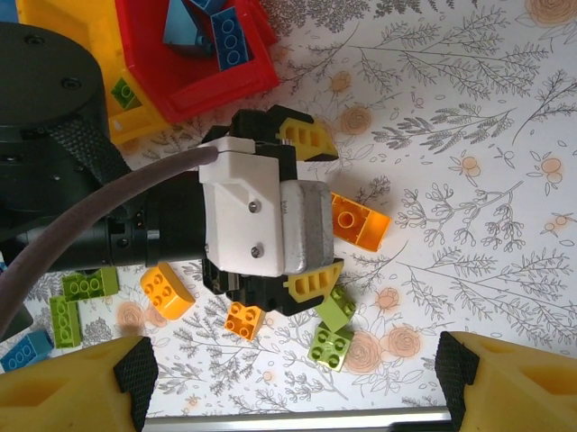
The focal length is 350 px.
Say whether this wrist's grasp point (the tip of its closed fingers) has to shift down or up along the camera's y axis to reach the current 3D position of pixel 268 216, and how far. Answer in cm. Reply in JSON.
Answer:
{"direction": "up", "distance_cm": 3.5}

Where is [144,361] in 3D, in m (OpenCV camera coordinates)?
(-0.037, 0.037, 0.088)

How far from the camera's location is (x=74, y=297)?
0.413 m

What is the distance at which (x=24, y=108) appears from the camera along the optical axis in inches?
4.47

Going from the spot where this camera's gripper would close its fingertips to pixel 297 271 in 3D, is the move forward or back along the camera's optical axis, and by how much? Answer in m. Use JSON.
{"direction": "forward", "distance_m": 0.059}

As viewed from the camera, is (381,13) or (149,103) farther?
(149,103)

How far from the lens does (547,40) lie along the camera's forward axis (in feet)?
0.895

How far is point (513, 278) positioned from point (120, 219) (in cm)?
28.9

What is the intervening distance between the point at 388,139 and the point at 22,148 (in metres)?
0.267

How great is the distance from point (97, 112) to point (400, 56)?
26.6 cm

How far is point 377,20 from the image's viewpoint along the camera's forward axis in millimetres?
315

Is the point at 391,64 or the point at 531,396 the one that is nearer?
the point at 531,396

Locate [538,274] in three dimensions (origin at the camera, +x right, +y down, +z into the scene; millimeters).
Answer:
(195, 47, 274)

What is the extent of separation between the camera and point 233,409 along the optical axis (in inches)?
14.23

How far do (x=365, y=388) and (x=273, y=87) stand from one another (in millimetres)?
288

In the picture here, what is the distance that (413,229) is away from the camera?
1.001ft

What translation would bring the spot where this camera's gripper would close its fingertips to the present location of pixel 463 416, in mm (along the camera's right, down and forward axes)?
(39, 11, -13)

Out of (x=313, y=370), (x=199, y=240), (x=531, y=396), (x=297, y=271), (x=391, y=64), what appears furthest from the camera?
(x=313, y=370)

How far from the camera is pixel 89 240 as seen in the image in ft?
0.585

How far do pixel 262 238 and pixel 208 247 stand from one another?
0.053 metres

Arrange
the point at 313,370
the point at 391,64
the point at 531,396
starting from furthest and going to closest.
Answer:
1. the point at 313,370
2. the point at 391,64
3. the point at 531,396

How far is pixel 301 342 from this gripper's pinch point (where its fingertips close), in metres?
0.260

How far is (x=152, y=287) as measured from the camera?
0.370 meters

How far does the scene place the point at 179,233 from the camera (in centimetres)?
19.6

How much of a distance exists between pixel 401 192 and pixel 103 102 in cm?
24.4

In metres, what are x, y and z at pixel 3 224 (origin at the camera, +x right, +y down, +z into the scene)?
(-0.118, 0.004, 0.143)

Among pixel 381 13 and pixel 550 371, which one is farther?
pixel 381 13
